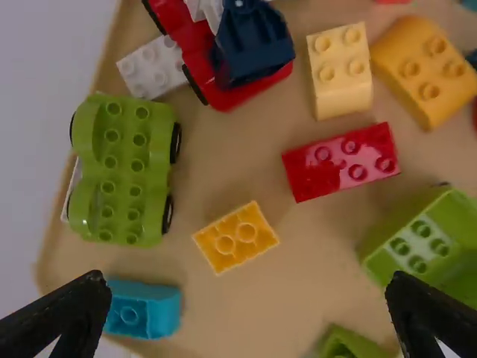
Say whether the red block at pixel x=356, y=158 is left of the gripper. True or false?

False.

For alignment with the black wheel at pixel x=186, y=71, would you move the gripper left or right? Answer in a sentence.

The black wheel at pixel x=186, y=71 is positioned to the gripper's left.

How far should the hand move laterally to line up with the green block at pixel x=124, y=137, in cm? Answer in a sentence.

The TCP must translate sideways to align with the green block at pixel x=124, y=137, by 7.5 cm left.

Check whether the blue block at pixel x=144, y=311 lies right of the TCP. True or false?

False.

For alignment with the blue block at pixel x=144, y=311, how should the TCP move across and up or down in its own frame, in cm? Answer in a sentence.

The sideways and vertical offset from the gripper's axis to the blue block at pixel x=144, y=311 is 7.2 cm left and 10.2 cm down.

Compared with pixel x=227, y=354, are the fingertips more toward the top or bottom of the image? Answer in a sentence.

The fingertips are nearer the top of the image than pixel x=227, y=354.

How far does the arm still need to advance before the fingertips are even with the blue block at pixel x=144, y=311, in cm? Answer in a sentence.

The remaining forward travel before the fingers are even with the blue block at pixel x=144, y=311 is 7.5 cm.

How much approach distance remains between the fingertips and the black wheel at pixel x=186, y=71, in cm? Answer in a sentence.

Measured along the approach axis, the fingertips are short of the black wheel at pixel x=186, y=71 by 11.1 cm.

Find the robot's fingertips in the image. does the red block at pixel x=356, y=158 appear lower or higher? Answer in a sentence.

In the image, the red block at pixel x=356, y=158 appears higher than the robot's fingertips.

